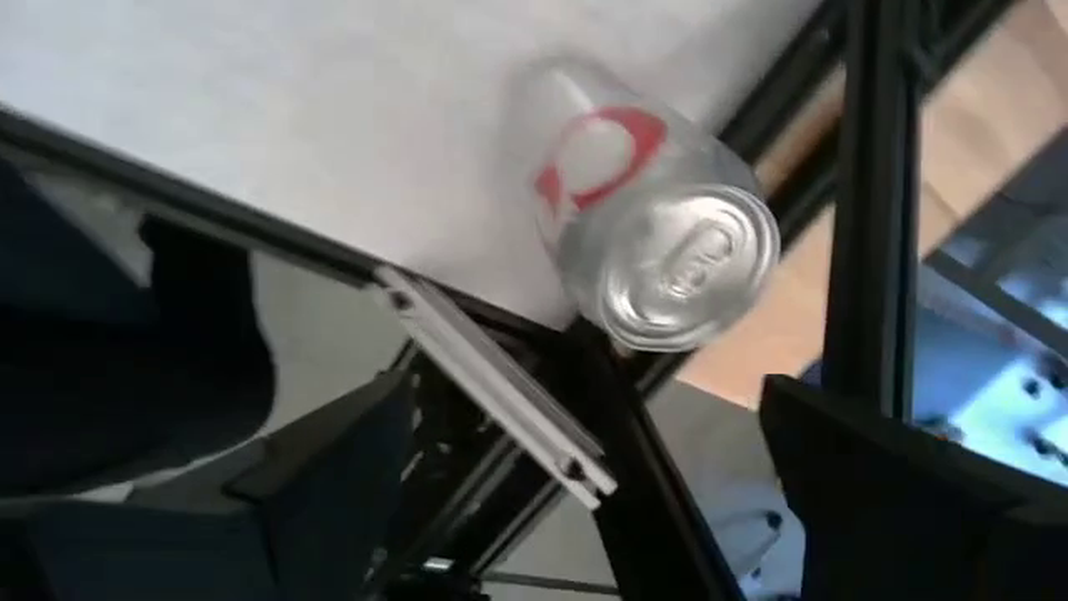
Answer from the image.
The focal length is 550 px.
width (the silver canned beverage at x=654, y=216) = 58 mm
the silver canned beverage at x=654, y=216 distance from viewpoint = 144 mm
